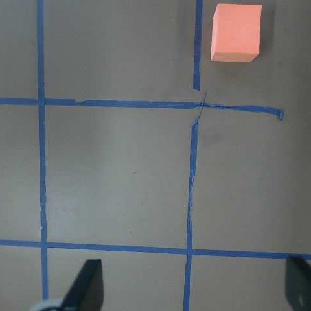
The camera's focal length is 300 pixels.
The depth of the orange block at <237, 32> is 390 mm.
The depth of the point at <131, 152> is 486 mm.
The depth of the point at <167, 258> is 505 mm.
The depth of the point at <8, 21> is 476 mm.
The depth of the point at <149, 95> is 471 mm.
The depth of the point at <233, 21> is 389 mm.
